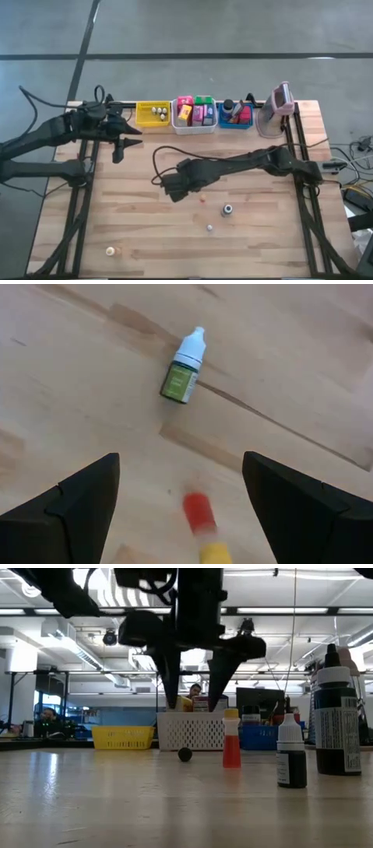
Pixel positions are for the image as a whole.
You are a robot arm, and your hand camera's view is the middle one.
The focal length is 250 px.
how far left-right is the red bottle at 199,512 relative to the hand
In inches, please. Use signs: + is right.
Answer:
0.5
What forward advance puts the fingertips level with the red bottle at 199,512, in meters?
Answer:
0.040
